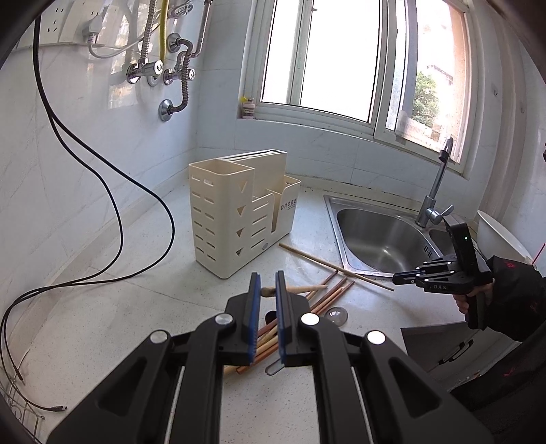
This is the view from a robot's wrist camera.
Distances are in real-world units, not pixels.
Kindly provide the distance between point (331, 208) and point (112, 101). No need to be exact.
630 mm.
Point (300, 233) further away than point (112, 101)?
Yes.
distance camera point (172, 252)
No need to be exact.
358 mm.
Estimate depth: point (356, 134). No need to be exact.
675 mm.
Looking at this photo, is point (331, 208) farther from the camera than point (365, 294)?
Yes.
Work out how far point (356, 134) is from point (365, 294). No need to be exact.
603 mm.
